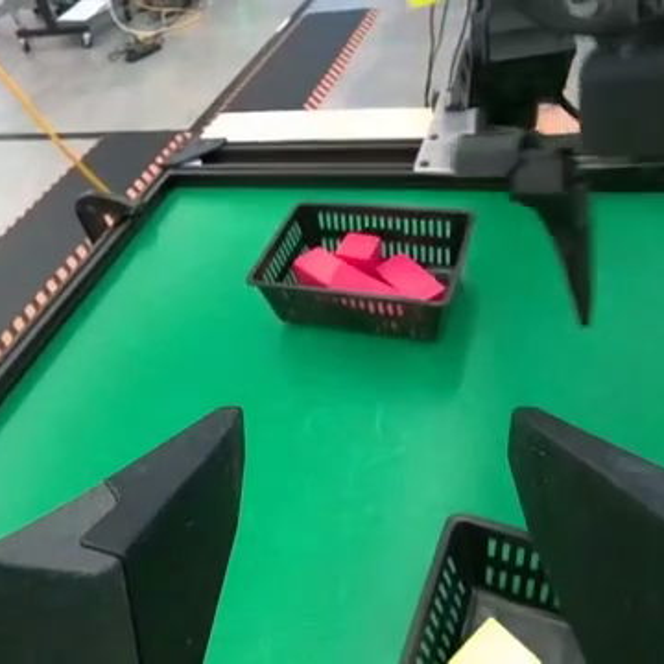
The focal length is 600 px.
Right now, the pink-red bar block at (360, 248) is 15.5 in from the gripper tips.
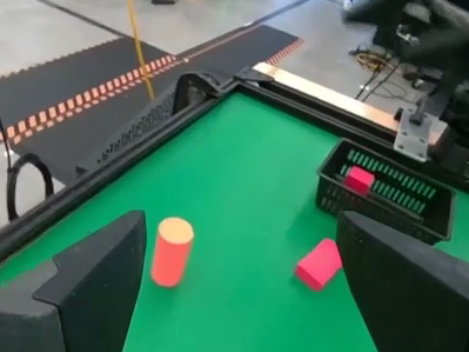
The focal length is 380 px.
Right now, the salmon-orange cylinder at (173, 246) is 8.6 in from the gripper tips.
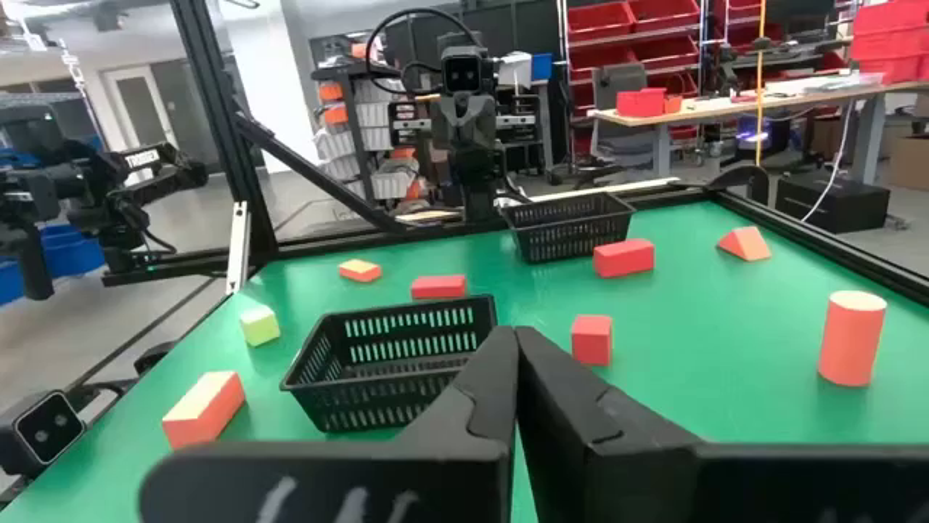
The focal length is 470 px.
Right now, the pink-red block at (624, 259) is 17.6 in from the gripper tips.
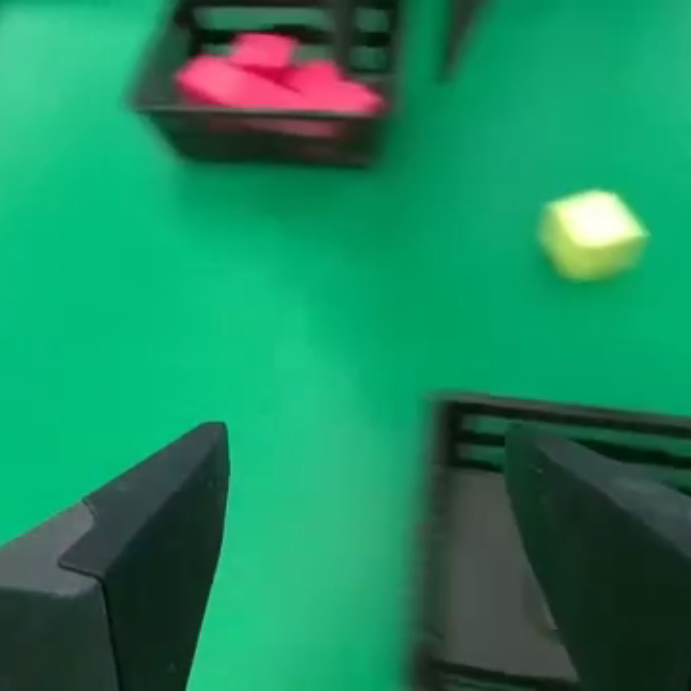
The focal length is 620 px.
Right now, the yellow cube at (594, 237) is 9.9 in from the gripper tips.
